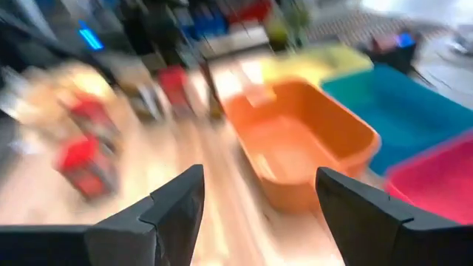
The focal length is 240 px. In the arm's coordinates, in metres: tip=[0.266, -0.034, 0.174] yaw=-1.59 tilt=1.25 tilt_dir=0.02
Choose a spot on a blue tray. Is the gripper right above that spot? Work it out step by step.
Blue tray: pixel (416, 118)
Going straight down, the gripper lands: below the picture
Gap right in the picture ~ 0.245 m
Gap up in the picture ~ 0.230 m
Picture right, in the arm's axes = (cos(yaw), sin(yaw)) = (cos(-1.59), sin(-1.59)) = (-0.019, -1.000)
Picture up, in the arm's axes = (-sin(yaw), cos(yaw)) = (1.000, -0.019)
Move = gap right * picture right + gap up * picture up = 0.245 * (-0.019, -1.000) + 0.230 * (1.000, -0.019) = (0.225, -0.249) m
Goal = tip + move = (0.266, -0.034) + (0.225, -0.249) = (0.491, -0.283) m
Distance to move = sqrt(0.225**2 + (-0.249)**2) = 0.336 m
Lined up (within 0.02 m)? 0.336 >= 0.02, so no
